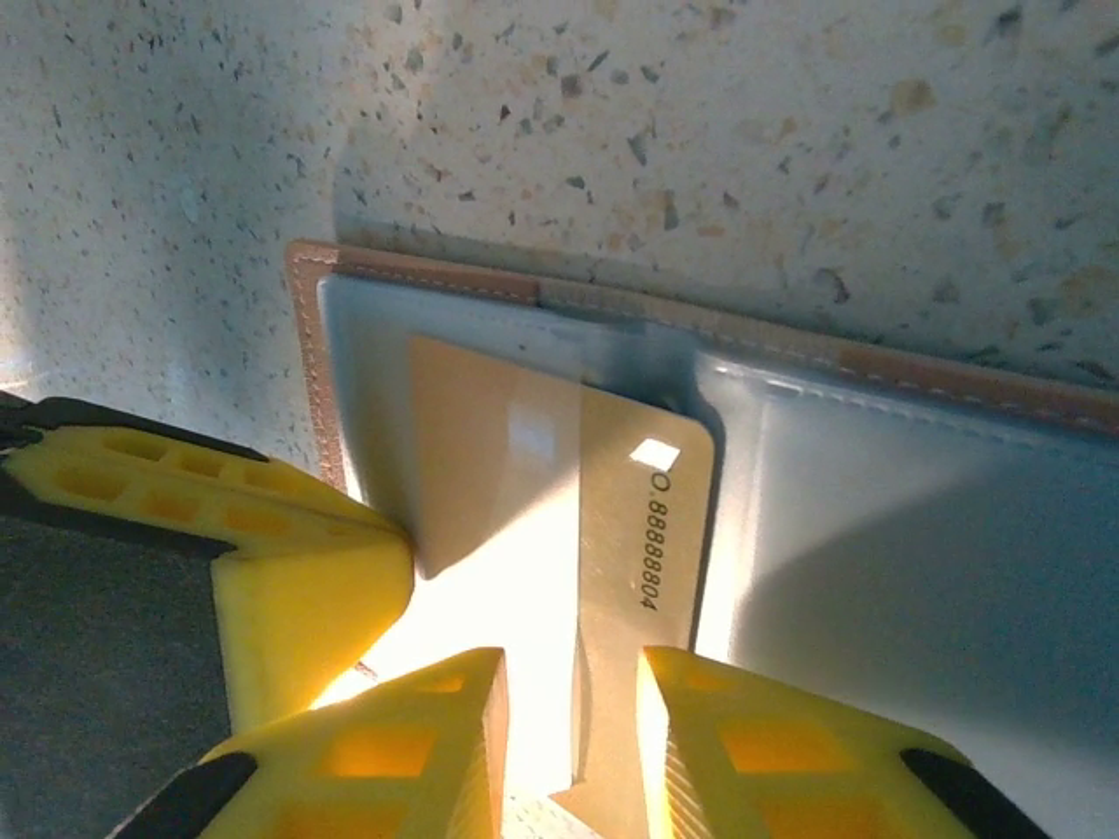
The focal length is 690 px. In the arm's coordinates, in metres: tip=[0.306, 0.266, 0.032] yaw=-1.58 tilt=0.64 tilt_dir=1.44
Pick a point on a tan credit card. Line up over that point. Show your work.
Tan credit card: pixel (604, 525)
Going straight down, the gripper lands at: (637, 617)
Error right in the image: about -0.006 m
Error up in the image: about 0.014 m
Image right, in the arm's axes = (cos(yaw), sin(yaw)) = (cos(-1.58), sin(-1.58)) = (-0.009, -1.000)
Image up, in the arm's axes = (-sin(yaw), cos(yaw)) = (1.000, -0.009)
Move = error right * image right + error up * image up = -0.006 * (-0.009, -1.000) + 0.014 * (1.000, -0.009) = (0.014, 0.006) m
Goal = tip + move = (0.306, 0.266) + (0.014, 0.006) = (0.320, 0.272) m
Length of the move = sqrt(0.014^2 + 0.006^2) = 0.015 m
Lined up before moving (within 0.02 m)? 0.015 < 0.02, so yes
